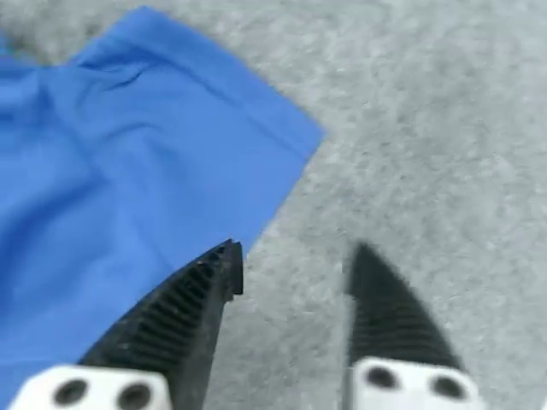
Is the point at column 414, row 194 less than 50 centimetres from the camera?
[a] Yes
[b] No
a
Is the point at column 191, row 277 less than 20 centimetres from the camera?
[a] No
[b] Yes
b
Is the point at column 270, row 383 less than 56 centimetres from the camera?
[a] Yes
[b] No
a
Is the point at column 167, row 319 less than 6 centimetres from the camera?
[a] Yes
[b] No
b
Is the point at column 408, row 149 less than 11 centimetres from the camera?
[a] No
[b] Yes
a
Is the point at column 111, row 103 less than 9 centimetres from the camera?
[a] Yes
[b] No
b
